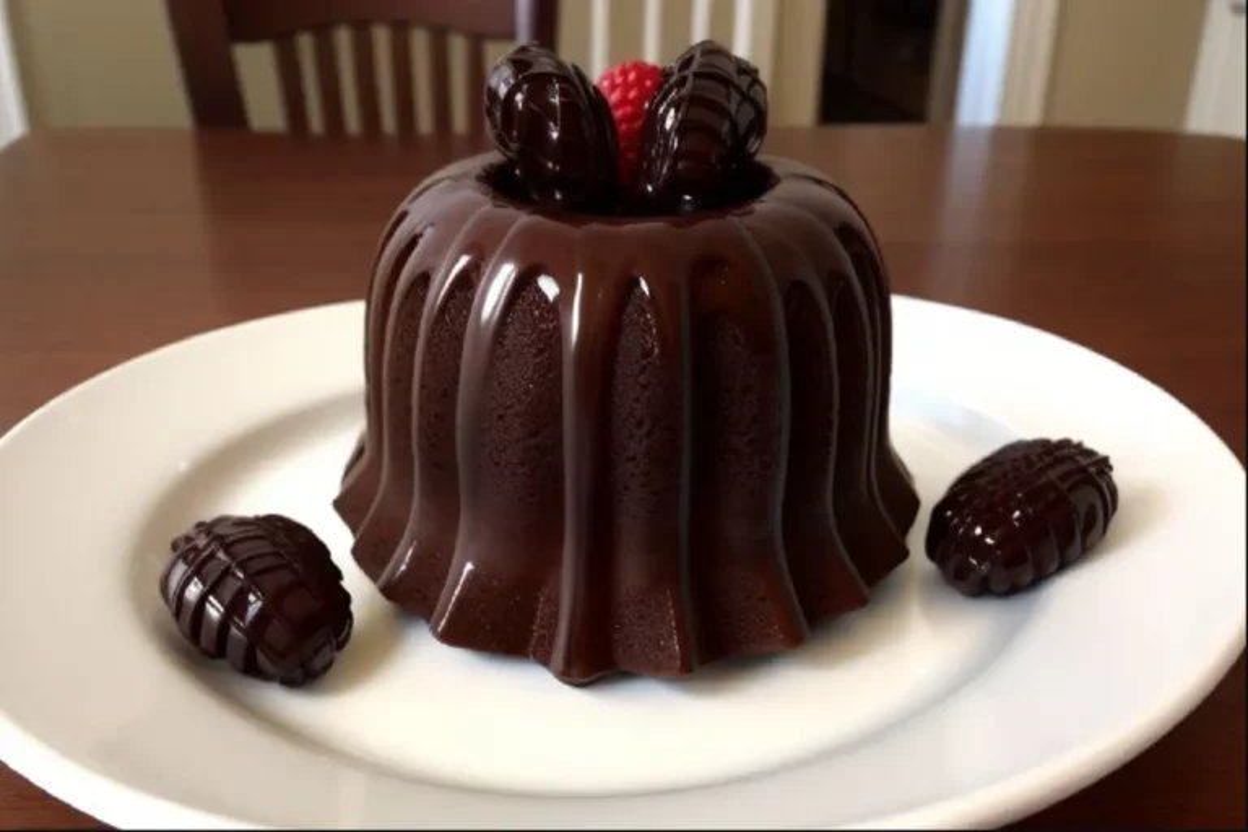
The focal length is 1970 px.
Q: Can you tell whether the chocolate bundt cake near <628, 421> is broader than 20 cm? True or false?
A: False
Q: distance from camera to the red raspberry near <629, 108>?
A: 402 mm
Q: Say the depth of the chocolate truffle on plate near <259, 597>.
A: 364 mm
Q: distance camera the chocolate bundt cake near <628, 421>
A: 371 mm
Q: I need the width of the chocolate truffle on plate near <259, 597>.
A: 29 mm
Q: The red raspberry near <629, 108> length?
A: 26 mm
